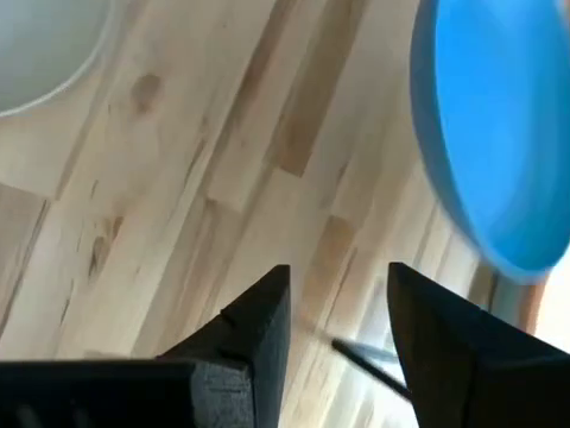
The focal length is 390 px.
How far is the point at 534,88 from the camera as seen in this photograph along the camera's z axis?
0.260 m

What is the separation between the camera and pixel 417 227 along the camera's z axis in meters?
0.446

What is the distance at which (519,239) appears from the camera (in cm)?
23.1

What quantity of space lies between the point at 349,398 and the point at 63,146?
1.232 feet

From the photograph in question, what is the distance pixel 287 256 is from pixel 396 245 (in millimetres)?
138

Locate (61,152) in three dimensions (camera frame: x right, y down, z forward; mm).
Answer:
(-159, -44, 282)

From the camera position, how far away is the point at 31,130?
0.273 meters

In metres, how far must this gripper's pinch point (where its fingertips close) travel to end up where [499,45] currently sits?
0.228

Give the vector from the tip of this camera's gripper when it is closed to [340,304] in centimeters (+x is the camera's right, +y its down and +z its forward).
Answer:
(4.3, 7.8, 30.0)

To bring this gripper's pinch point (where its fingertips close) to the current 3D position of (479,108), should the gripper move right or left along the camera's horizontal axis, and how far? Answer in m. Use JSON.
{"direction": "right", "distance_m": 0.108}

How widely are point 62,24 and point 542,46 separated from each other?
0.333 meters

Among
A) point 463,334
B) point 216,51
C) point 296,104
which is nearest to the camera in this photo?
point 463,334

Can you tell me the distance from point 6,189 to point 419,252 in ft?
1.314

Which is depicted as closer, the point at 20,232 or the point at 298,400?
the point at 20,232

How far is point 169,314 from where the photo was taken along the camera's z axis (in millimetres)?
329

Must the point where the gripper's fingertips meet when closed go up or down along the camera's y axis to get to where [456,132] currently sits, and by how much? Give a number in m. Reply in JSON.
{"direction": "up", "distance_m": 0.068}

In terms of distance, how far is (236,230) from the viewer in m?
0.347

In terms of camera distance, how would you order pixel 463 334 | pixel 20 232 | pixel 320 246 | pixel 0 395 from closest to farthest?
pixel 0 395
pixel 463 334
pixel 20 232
pixel 320 246

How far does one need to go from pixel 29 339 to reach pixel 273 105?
266mm

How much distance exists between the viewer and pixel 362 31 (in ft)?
1.254

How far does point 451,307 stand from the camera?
0.247 feet

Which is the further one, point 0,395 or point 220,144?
point 220,144

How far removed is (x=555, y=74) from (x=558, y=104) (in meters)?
0.021

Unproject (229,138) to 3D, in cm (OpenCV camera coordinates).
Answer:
(-4.7, -6.5, 33.5)

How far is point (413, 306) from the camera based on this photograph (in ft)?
0.272

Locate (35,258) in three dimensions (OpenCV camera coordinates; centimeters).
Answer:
(-17.8, 3.2, 28.3)
